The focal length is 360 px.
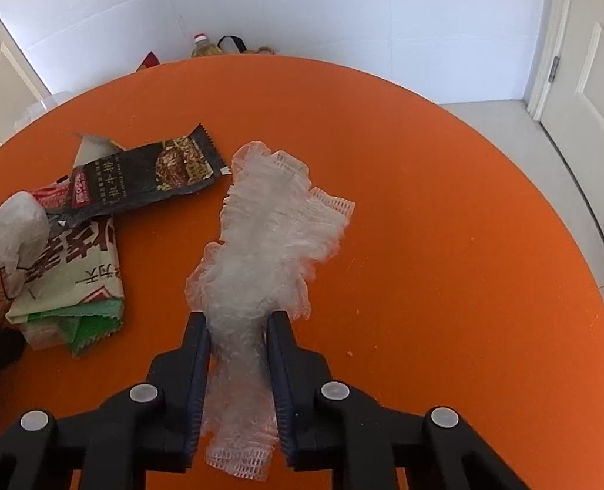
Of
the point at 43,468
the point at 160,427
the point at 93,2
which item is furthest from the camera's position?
the point at 93,2

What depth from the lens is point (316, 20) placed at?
35.67 inches

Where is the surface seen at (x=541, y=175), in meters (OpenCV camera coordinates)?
(0.832, -0.219, 1.021)

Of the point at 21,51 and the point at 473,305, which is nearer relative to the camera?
the point at 473,305

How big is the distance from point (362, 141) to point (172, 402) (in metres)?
0.164

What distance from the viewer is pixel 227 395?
0.112 metres

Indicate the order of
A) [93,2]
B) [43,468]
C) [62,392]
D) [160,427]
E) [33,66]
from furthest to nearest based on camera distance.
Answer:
1. [33,66]
2. [93,2]
3. [62,392]
4. [160,427]
5. [43,468]

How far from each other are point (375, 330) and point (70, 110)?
1.042 feet

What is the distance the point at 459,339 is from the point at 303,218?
0.080 meters

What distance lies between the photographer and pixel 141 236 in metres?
0.179

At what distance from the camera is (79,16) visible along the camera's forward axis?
745 millimetres

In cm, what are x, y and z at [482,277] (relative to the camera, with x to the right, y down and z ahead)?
(8.0, 1.5, 14.4)

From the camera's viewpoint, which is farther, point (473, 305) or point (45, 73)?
point (45, 73)

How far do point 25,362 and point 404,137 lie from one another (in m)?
0.245

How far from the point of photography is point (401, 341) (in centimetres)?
13.6

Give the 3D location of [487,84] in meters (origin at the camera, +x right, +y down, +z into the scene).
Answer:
(0.727, -0.578, 1.140)

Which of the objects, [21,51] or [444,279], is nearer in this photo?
[444,279]

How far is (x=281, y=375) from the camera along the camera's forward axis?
87 millimetres

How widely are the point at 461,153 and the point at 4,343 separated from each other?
0.860ft

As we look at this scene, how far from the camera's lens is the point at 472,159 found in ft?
0.581

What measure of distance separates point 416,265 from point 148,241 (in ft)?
0.436

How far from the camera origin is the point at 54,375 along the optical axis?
142 mm

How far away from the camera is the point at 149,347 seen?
14.7cm
